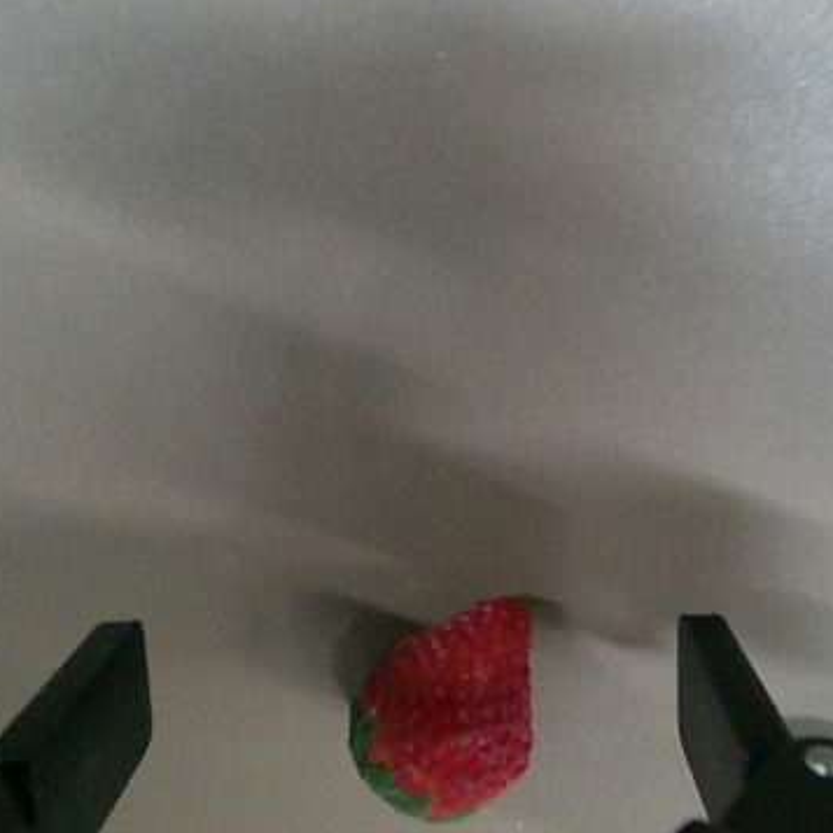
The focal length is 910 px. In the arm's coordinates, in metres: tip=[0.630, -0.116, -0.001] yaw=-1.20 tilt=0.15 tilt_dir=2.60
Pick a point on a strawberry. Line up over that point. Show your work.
Strawberry: pixel (439, 715)
Going straight down, the gripper lands at: (415, 645)
Error right in the picture ≈ 0.007 m
Error up in the picture ≈ -0.003 m
Picture right, in the arm's axes = (cos(yaw), sin(yaw)) = (cos(-1.20), sin(-1.20)) = (0.362, -0.932)
Picture up, in the arm's axes = (-sin(yaw), cos(yaw)) = (0.932, 0.362)
Move = error right × picture right + error up × picture up = 0.007 × (0.362, -0.932) + (-0.003) × (0.932, 0.362) = (0.000, -0.008) m
New position = tip + move = (0.630, -0.116) + (0.000, -0.008) = (0.630, -0.124) m
Length of the move = √(0.000² + (-0.008)²) = 0.008 m
Already lined up (within 0.02 m)? 0.008 < 0.02, so yes
